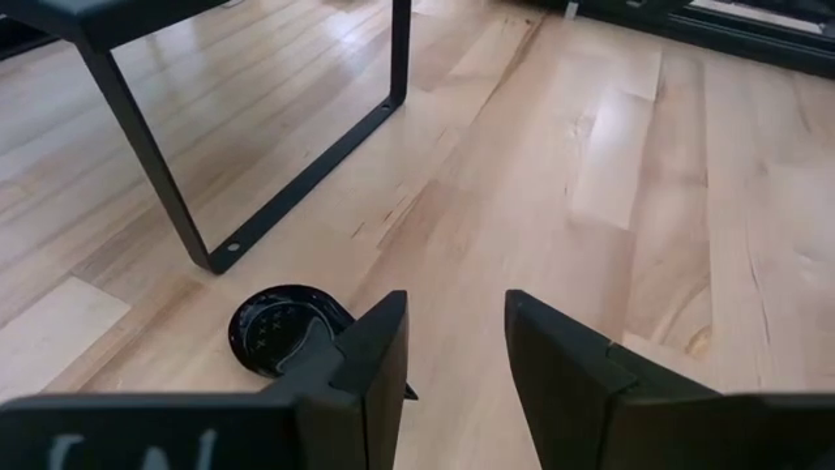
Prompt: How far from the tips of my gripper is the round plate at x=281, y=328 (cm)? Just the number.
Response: 12.2

